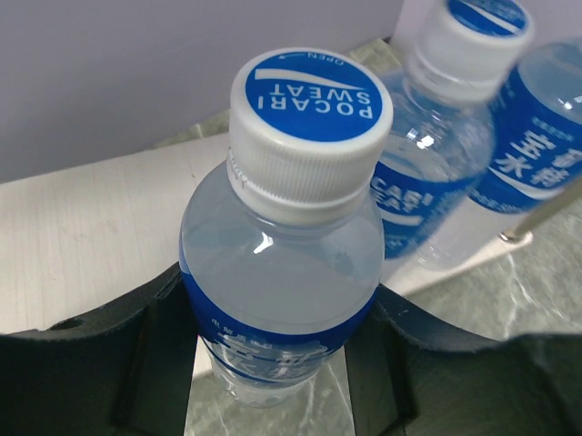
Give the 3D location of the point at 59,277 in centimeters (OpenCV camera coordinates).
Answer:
(-16.9, 4.2, 25.9)

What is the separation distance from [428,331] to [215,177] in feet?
0.207

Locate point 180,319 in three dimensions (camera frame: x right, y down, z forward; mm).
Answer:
(-32, 29, 105)

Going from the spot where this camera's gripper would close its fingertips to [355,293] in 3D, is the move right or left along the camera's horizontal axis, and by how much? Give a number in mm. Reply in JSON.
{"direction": "right", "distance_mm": 22}

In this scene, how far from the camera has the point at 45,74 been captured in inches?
11.26

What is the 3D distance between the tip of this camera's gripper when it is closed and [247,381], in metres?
0.047

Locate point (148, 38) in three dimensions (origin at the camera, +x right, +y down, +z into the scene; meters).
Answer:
(-0.128, -0.165, 0.320)

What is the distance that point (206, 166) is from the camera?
319mm

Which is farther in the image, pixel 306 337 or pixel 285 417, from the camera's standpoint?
pixel 285 417

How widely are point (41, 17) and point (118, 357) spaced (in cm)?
30.0

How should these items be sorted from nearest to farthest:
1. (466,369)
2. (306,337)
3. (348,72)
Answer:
(466,369) → (348,72) → (306,337)

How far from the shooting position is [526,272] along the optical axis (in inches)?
14.56

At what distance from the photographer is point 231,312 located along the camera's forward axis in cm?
8.4

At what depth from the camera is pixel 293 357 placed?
0.319ft

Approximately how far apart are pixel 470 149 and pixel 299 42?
1.243 ft

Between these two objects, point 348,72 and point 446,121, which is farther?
point 446,121

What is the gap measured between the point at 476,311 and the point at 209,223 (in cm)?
33.9

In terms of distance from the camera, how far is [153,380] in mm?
85

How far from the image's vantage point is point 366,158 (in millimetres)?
61

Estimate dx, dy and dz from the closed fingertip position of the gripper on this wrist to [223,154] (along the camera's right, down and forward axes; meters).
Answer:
(-0.055, -0.078, 0.178)

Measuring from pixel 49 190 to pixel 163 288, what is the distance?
25.4 centimetres

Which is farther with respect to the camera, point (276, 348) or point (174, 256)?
point (174, 256)

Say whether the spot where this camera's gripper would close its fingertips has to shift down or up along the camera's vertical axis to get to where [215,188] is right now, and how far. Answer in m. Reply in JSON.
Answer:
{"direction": "up", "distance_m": 0.026}

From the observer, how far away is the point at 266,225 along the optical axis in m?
0.077

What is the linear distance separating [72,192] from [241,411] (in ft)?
0.747

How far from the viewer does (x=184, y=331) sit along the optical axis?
10.9cm

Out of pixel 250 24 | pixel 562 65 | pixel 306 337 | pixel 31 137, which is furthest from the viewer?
pixel 250 24
